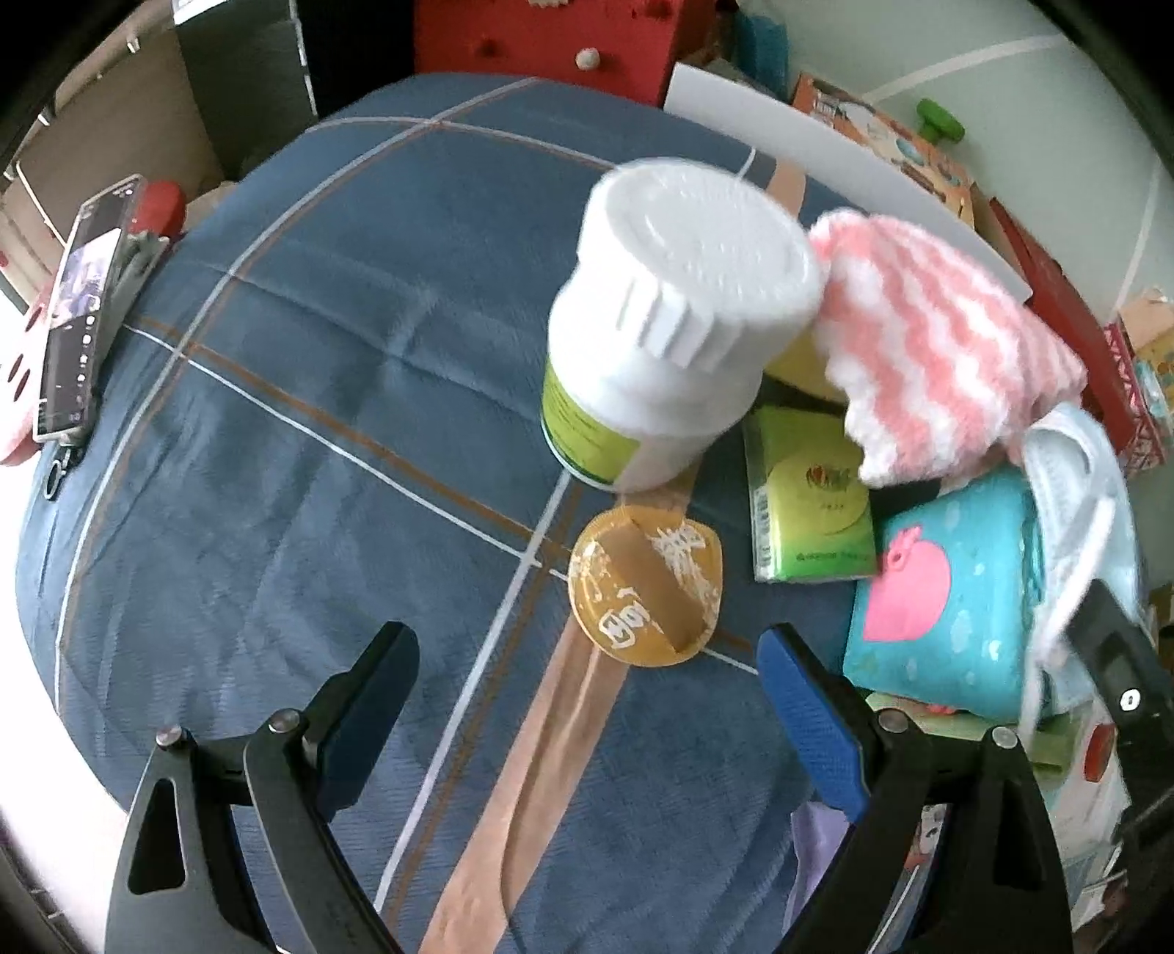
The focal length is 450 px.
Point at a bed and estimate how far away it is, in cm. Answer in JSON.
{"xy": [293, 439], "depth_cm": 14.8}
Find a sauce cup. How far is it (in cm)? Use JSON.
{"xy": [645, 588], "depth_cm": 13.5}
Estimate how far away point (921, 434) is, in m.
0.080
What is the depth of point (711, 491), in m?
0.167
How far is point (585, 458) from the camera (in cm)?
13.7
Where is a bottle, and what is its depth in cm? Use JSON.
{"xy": [676, 322], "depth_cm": 7.2}
